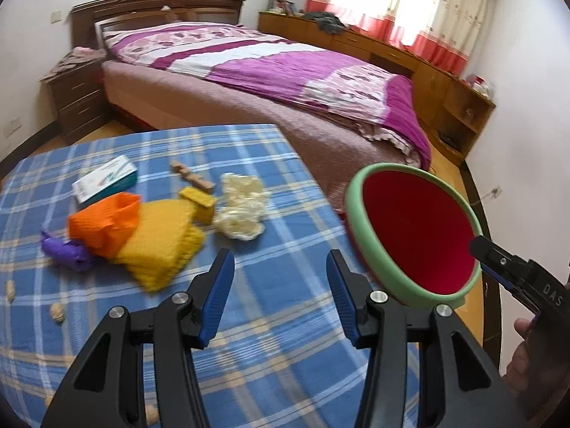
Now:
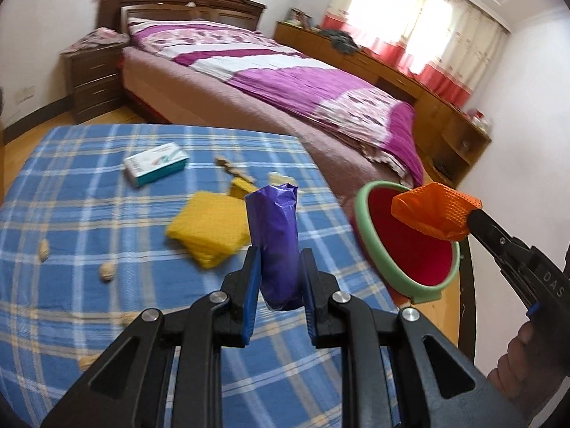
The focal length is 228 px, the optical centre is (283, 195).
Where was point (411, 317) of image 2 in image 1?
on the gripper
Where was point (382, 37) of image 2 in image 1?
[368, 13]
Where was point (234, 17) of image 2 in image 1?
[213, 13]
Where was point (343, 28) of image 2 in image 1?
[327, 9]
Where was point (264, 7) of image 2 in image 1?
[243, 0]
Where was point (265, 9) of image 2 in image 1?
[244, 1]
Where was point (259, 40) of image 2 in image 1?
[241, 32]
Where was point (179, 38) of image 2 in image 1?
[156, 43]
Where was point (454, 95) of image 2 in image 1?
[451, 63]
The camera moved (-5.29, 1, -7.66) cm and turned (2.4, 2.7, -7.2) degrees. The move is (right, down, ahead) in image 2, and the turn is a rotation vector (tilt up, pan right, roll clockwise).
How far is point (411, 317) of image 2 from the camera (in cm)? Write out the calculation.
Same point in image 1: it moves with the camera, so can't triangulate
Estimated depth: about 6.2 cm
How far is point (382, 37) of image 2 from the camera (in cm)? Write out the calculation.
Same point in image 1: (368, 13)
Lens distortion: too large to triangulate
Estimated depth: about 243.2 cm
